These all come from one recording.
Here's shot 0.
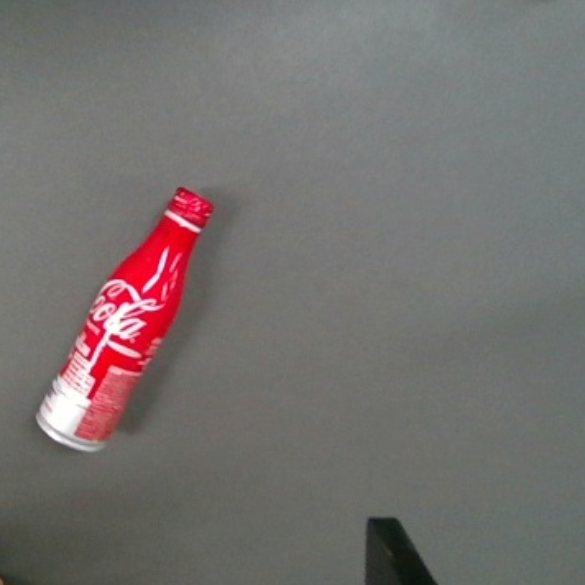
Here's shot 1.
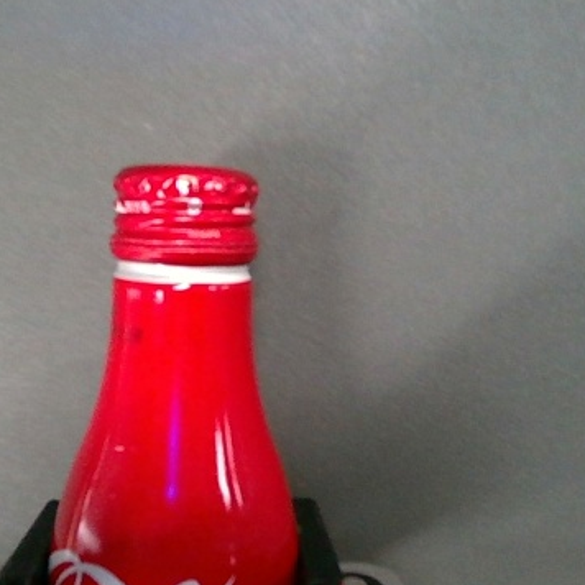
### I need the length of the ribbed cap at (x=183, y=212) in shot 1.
1.0 inches.

